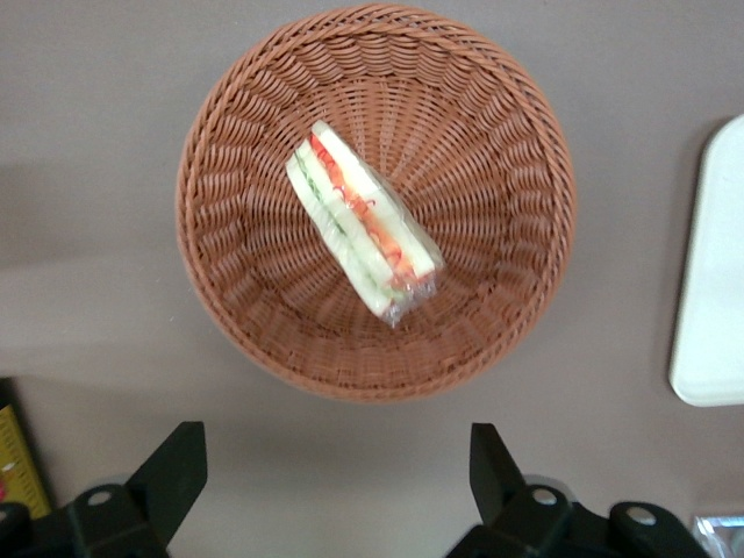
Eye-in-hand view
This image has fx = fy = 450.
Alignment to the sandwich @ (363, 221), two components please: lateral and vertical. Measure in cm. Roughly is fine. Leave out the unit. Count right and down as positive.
(1, -7)
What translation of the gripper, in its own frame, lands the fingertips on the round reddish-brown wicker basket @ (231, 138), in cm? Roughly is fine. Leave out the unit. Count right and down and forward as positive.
(-9, -13, 19)
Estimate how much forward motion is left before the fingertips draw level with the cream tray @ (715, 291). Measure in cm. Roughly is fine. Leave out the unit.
24
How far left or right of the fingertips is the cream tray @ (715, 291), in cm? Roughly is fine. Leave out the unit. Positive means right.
32
